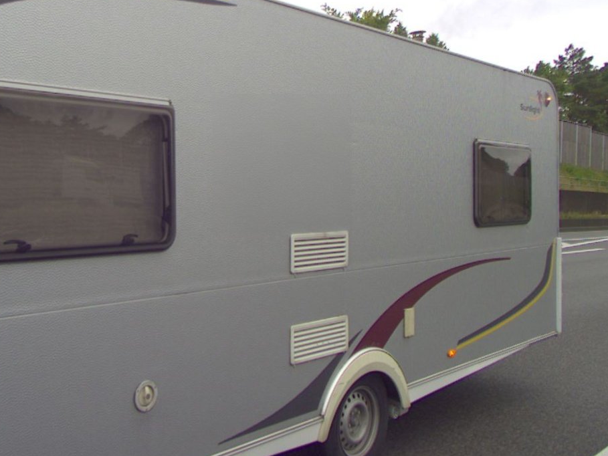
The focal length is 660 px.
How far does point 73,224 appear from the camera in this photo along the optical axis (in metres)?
2.29

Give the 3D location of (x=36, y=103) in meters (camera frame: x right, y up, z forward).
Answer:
(-0.91, 0.41, 2.12)

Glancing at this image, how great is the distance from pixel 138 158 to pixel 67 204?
1.15 feet

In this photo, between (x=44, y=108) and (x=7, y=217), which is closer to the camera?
(x=7, y=217)

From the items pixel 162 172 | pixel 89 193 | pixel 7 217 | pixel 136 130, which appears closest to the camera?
pixel 7 217

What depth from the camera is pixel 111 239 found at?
2.42 m

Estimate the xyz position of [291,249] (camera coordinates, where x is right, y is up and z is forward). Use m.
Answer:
(-0.07, -0.10, 3.28)

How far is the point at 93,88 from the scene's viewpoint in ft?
7.72

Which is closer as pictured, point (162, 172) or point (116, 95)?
point (116, 95)

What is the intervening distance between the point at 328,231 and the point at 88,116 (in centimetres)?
154

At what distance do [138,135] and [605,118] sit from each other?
3253 inches

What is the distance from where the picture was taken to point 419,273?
427cm

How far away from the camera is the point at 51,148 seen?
86.7 inches

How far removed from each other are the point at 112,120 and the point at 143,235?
47 centimetres

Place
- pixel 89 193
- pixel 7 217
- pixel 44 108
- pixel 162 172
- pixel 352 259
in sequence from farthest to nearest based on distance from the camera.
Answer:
pixel 352 259 > pixel 162 172 > pixel 89 193 > pixel 44 108 > pixel 7 217

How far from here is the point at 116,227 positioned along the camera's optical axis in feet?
7.91

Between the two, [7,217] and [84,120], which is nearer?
[7,217]

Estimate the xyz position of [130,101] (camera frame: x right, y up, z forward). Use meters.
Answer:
(-0.67, 0.47, 2.48)

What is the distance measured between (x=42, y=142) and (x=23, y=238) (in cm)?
33

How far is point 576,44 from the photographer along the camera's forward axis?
79.4 m

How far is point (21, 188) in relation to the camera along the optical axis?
203 centimetres

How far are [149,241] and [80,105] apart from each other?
0.60 metres

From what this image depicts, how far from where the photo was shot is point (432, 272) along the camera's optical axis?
4.36 metres
